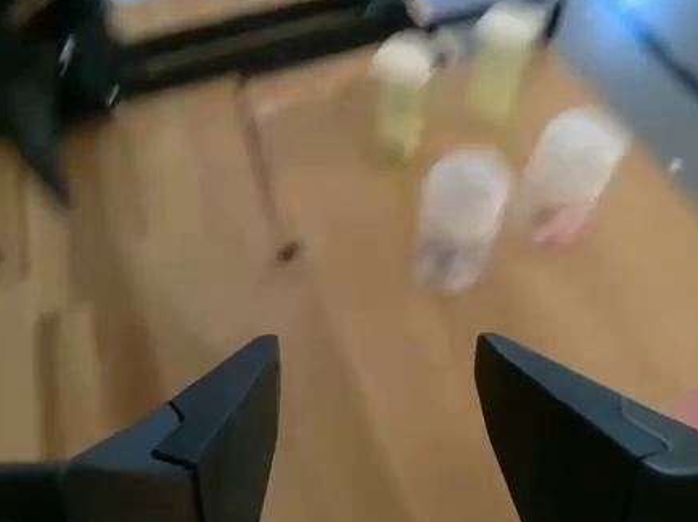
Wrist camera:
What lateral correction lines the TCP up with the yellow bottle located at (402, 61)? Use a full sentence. Lining my fingers up with the yellow bottle located at (402, 61) takes a sideways move of 1.9 centimetres right.
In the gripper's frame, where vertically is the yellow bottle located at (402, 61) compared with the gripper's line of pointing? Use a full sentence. In the tool frame, the up-or-down offset from the tool line to the yellow bottle located at (402, 61) is 6.0 centimetres up.
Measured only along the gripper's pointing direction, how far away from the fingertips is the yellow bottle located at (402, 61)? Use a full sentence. Along the gripper's pointing direction, the yellow bottle located at (402, 61) lies ahead of the fingertips by 16.2 centimetres.
